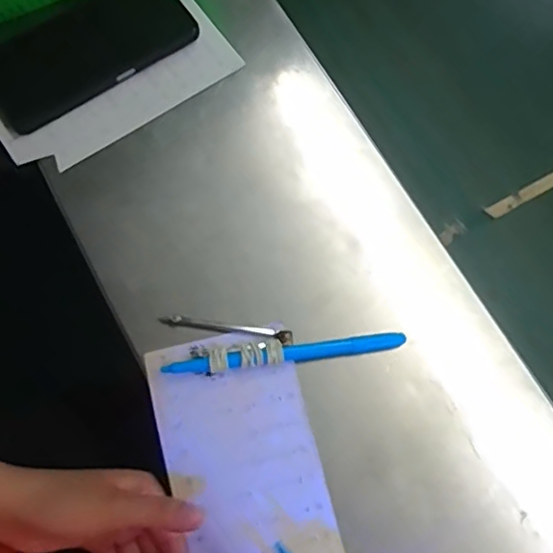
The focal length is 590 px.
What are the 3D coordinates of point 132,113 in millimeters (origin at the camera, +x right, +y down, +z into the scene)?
(-113, -128, 460)

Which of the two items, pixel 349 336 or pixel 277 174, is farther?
pixel 277 174

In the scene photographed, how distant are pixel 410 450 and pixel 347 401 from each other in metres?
0.052

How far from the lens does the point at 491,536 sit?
373 millimetres

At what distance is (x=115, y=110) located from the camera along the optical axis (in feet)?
1.509

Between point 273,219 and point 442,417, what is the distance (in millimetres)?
184

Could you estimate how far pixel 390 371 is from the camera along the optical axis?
40.7cm

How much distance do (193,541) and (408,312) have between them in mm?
212

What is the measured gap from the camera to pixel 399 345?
1.344ft

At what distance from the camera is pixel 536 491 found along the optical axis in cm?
38.4

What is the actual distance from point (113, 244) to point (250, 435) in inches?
6.75

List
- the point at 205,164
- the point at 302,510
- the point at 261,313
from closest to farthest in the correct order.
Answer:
1. the point at 302,510
2. the point at 261,313
3. the point at 205,164

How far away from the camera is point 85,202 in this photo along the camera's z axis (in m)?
0.443

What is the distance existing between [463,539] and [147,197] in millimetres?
323

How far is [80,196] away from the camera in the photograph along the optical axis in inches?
17.48

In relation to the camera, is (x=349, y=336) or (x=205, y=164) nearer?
(x=349, y=336)

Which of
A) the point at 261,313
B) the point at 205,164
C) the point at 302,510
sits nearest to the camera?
the point at 302,510

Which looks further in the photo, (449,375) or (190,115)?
(190,115)

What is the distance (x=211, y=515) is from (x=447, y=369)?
0.186 meters

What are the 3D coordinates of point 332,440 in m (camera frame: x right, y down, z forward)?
(0.038, 0.110, 0.394)

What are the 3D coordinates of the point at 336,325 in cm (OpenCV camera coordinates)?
(4.2, 3.4, 40.8)

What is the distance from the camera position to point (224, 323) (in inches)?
16.28

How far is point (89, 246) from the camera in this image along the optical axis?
16.91 inches
